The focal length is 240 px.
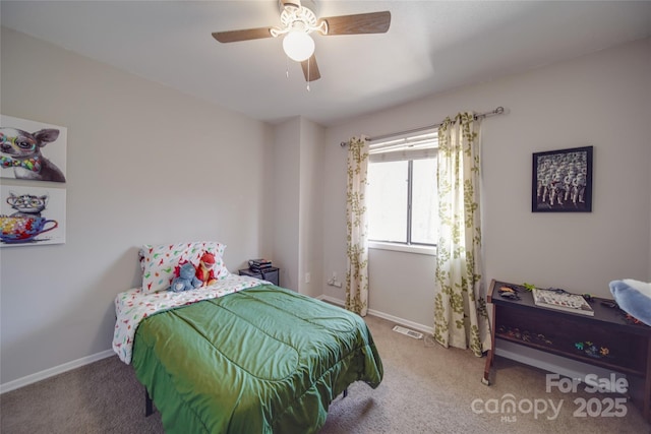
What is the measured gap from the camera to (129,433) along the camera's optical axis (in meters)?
1.37

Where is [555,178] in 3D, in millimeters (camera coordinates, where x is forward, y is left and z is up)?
(1882, -1836, 308)

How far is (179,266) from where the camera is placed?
7.19ft

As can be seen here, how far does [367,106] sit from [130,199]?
2.61m

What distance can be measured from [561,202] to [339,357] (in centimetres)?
208

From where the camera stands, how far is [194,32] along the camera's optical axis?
1.62 m

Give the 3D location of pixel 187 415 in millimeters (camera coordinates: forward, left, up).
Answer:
(1023, 598, -860)

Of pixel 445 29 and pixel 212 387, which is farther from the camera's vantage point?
pixel 445 29

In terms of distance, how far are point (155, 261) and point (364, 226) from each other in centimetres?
221

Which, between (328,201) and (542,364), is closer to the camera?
(542,364)

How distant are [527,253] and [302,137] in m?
2.66

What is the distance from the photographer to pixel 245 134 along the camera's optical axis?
3.02 meters

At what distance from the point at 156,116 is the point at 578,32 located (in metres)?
3.43

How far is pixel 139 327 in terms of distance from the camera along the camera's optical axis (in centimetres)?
157

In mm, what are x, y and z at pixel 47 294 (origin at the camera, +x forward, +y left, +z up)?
(1783, 2101, -584)

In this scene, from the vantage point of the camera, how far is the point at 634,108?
5.41 ft

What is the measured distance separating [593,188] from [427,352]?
6.13 feet

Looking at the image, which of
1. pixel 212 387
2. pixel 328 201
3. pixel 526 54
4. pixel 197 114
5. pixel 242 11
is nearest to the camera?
pixel 212 387

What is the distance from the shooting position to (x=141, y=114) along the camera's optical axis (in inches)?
87.1

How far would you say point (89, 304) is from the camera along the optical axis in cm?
196

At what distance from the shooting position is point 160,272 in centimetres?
210

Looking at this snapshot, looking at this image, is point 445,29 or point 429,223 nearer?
point 445,29

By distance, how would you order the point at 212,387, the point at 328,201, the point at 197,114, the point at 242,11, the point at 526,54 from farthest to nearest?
1. the point at 328,201
2. the point at 197,114
3. the point at 526,54
4. the point at 242,11
5. the point at 212,387
